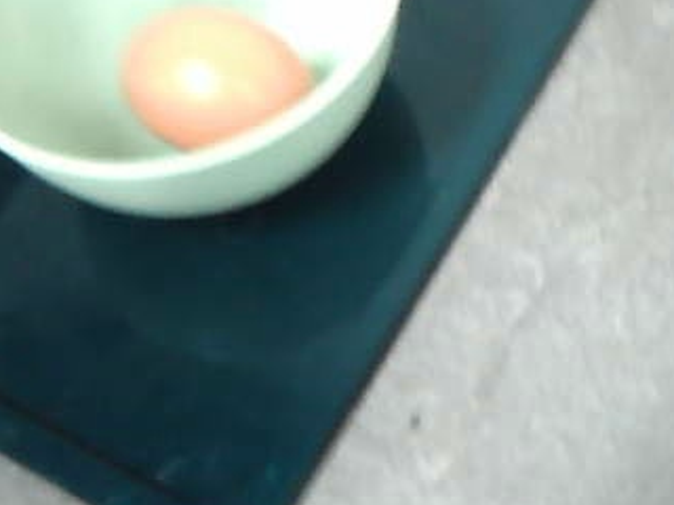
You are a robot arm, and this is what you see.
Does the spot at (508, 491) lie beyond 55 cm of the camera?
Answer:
no
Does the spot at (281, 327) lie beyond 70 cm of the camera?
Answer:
no
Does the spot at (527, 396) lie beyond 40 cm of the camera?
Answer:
no
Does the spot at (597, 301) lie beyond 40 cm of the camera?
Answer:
no
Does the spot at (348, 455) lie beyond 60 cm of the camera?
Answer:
no
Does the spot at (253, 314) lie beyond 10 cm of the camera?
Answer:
yes
